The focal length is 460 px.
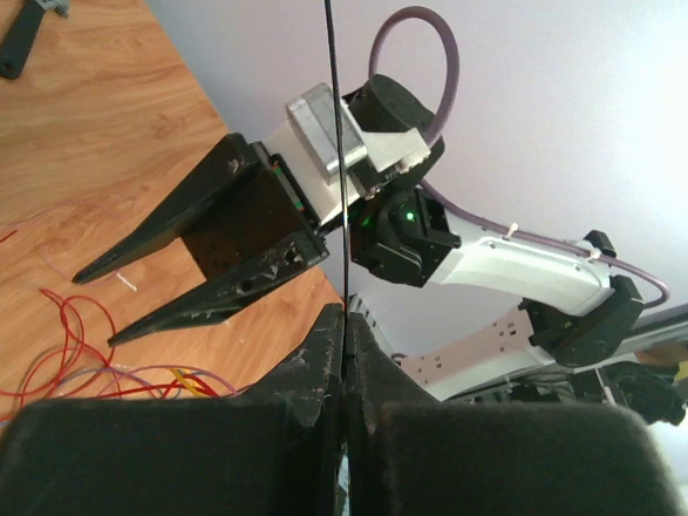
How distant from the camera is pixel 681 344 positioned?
84.0cm

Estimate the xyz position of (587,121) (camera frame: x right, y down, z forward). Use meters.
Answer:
(0.389, -0.218, 0.725)

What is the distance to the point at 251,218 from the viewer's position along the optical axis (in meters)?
0.274

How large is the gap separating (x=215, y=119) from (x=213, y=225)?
1.734 ft

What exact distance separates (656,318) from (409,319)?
1.517ft

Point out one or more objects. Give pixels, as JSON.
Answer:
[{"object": "upright zip tie", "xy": [338, 121]}]

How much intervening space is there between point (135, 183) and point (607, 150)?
711 millimetres

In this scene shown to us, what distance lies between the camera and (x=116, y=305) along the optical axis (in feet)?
1.491

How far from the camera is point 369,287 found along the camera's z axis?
960 mm

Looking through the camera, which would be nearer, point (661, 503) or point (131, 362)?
point (661, 503)

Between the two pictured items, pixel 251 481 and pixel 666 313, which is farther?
pixel 666 313

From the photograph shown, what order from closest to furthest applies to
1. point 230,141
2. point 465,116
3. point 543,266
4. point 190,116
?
point 230,141 < point 543,266 < point 190,116 < point 465,116

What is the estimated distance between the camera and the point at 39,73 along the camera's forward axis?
486 millimetres

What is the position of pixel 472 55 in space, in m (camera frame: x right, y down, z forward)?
(0.203, -0.318, 0.717)

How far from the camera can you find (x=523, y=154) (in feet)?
2.519

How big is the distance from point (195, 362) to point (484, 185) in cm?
56.3

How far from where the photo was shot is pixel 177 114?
672 millimetres

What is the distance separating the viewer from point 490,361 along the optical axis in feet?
1.713
